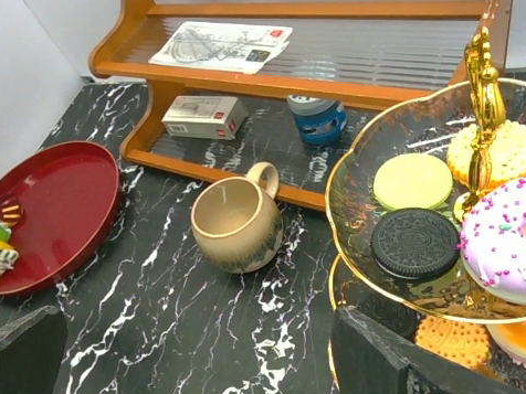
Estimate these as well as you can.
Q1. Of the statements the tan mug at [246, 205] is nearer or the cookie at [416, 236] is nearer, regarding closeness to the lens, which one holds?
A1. The cookie is nearer.

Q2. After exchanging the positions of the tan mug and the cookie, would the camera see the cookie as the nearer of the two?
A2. No.

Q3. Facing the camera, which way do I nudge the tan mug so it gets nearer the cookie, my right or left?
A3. Left.

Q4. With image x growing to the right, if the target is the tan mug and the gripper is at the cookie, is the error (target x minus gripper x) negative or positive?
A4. Negative.

